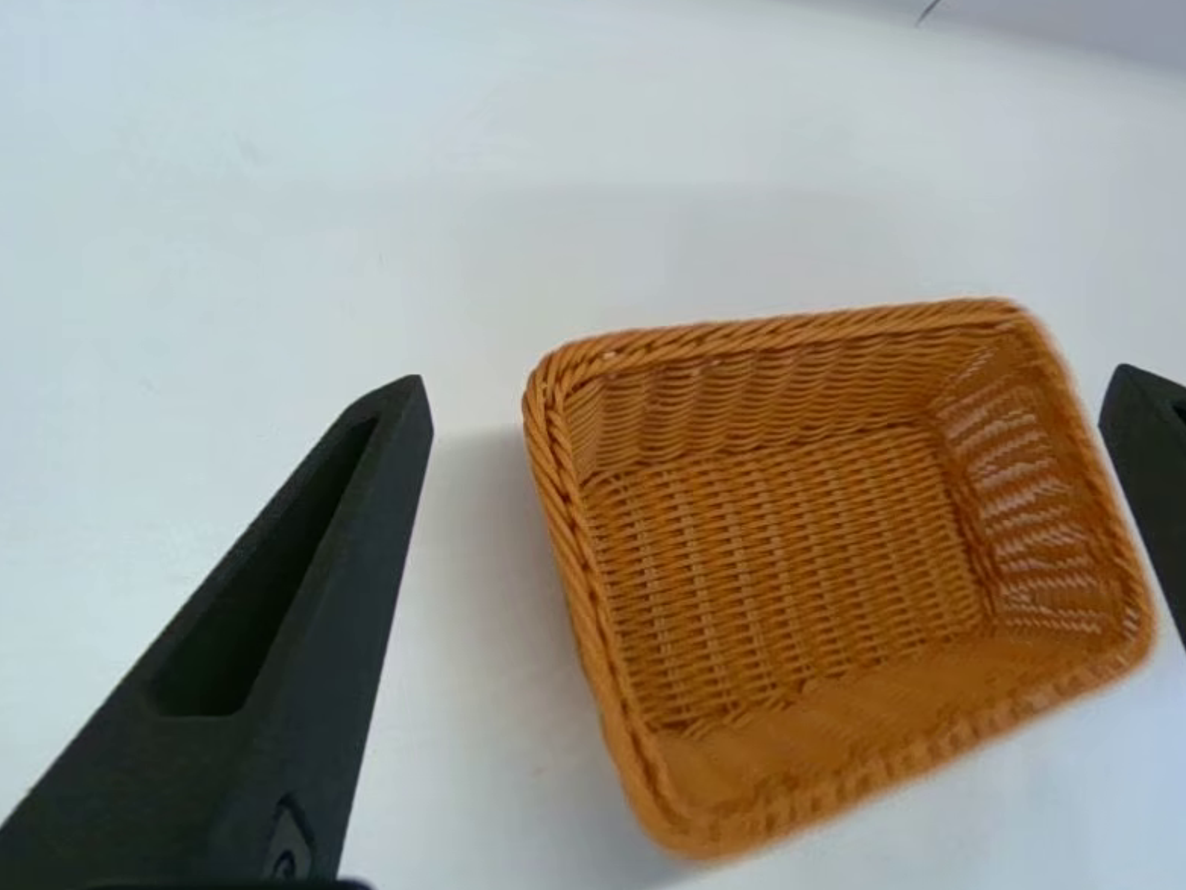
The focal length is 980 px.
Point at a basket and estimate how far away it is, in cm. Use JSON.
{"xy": [851, 573], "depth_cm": 50.5}
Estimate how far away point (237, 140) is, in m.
0.448
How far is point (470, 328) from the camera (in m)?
0.472
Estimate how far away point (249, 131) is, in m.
0.452
